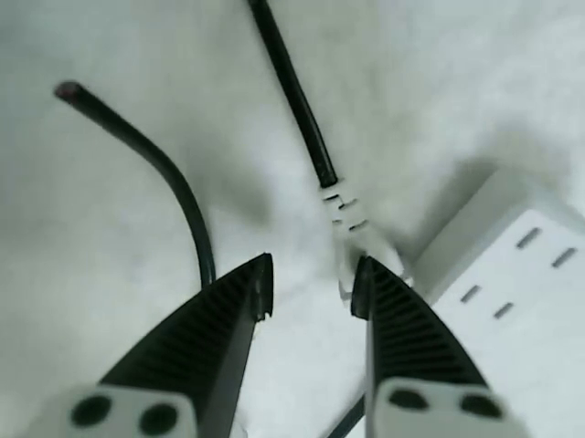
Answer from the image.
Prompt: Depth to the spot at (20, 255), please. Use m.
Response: 0.146 m.

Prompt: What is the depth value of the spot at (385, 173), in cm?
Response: 13.1 cm.

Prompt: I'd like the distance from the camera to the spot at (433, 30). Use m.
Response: 0.110 m.

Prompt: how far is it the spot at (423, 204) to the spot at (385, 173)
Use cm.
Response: 1.8 cm.

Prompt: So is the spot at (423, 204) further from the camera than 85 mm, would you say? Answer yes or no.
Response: Yes.

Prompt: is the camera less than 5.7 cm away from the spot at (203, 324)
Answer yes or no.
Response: No.

